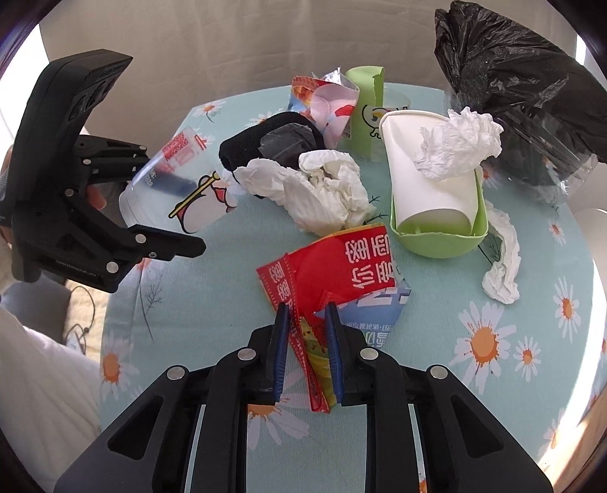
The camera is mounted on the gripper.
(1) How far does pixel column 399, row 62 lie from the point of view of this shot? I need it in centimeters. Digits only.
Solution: 43.9
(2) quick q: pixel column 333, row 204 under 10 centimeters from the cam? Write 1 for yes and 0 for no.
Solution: 0
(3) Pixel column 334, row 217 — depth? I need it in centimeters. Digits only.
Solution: 14.4
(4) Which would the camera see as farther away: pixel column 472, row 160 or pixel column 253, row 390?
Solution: pixel column 472, row 160
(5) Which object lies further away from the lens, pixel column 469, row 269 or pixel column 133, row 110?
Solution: pixel column 133, row 110
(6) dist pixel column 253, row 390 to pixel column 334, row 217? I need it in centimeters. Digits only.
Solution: 11.0
